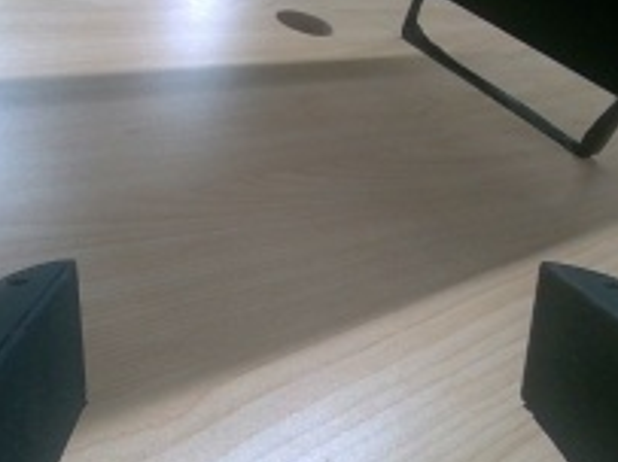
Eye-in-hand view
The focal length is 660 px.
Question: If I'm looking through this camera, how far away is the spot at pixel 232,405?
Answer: About 8.8 in.

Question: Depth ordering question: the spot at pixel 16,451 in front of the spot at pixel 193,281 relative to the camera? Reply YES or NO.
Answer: YES.

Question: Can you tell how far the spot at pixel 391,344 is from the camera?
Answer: About 10.7 in.

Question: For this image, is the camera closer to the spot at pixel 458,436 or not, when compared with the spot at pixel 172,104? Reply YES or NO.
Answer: YES.

